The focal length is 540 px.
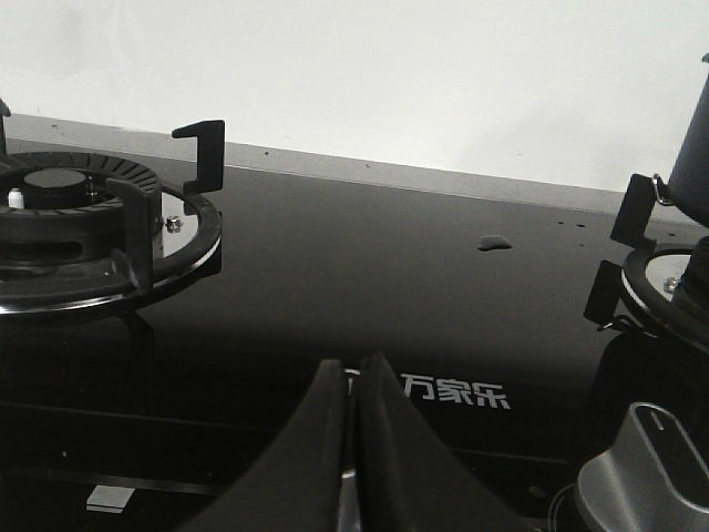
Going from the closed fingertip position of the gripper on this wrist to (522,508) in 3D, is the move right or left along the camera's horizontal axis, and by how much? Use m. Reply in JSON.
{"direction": "right", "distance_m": 0.057}

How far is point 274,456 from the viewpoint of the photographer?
0.077m

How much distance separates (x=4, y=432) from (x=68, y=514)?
0.047 m

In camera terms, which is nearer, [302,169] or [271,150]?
[302,169]

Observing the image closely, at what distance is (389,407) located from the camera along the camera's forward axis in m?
0.091

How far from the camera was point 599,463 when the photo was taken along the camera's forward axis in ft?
0.581

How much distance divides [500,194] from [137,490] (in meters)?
0.417

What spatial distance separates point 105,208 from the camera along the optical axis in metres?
0.288

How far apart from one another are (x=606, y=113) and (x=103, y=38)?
494 millimetres

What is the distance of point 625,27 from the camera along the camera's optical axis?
514 mm

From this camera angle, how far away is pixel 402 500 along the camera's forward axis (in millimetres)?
67

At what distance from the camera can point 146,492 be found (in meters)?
0.177

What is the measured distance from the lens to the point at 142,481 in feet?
0.593

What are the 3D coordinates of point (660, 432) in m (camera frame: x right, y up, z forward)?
(0.092, -0.057, 0.166)

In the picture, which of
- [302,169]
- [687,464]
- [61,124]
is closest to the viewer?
[687,464]

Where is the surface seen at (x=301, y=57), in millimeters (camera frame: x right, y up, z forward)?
(-51, 180, 527)

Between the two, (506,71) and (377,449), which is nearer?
(377,449)

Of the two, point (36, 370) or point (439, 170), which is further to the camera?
point (439, 170)

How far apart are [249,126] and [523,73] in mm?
275

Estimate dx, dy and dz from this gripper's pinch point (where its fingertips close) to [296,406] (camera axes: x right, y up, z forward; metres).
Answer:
(-0.023, -0.032, 0.105)

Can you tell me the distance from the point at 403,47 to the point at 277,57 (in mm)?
121

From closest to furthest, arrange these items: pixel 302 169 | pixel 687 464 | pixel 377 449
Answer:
1. pixel 377 449
2. pixel 687 464
3. pixel 302 169

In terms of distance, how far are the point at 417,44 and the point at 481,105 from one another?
8.8 centimetres

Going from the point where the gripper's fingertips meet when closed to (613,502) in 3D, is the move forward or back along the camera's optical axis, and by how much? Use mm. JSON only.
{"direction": "forward", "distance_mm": 50}

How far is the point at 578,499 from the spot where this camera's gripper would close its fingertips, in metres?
0.105

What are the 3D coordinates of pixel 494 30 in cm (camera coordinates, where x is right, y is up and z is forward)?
(13.1, 20.0, 51.6)

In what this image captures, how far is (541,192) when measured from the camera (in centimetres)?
54.6
